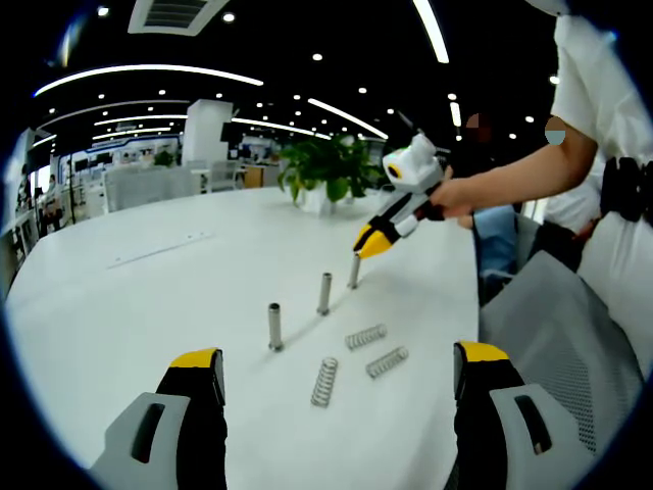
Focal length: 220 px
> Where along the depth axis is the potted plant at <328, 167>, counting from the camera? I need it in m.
~0.672 metres
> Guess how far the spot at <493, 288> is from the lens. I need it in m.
~0.991 metres
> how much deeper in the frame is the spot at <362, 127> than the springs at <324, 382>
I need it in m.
~4.981 metres
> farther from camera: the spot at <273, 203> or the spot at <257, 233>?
The spot at <273, 203>
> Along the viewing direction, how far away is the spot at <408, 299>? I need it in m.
~0.337 metres
